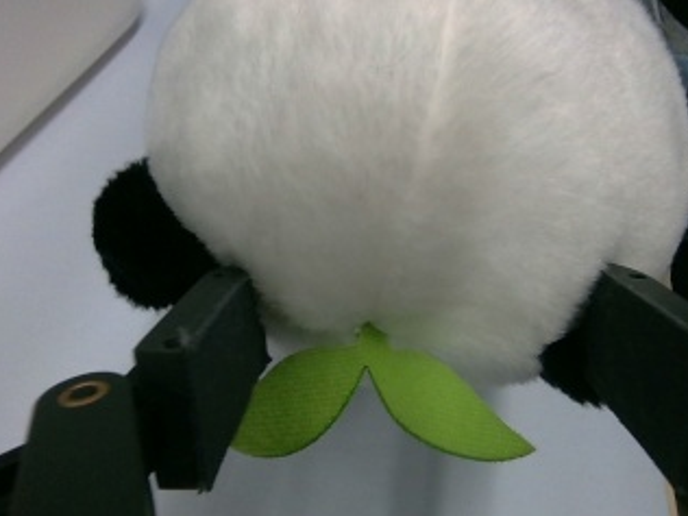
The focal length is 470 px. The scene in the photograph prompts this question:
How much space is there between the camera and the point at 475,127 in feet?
0.22

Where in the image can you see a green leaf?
(386,392)

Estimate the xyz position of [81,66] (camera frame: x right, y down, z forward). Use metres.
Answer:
(-0.150, -0.110, 0.282)

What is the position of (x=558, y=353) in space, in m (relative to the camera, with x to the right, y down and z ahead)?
(0.042, 0.019, 0.090)

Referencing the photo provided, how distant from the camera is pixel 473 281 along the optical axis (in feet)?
0.26

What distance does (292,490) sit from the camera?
0.575 ft

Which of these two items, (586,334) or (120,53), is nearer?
(586,334)

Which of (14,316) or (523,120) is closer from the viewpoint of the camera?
(523,120)

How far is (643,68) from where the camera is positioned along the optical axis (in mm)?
77

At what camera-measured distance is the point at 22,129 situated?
26.2 cm

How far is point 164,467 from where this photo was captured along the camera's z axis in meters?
0.07

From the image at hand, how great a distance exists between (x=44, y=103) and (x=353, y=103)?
265 mm

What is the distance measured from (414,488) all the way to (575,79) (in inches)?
6.05

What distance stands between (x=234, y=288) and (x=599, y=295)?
65mm

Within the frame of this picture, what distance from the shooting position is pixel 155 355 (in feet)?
0.21

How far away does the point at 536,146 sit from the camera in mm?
70

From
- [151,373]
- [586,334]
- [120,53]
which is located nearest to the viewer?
[151,373]

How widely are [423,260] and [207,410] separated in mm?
40
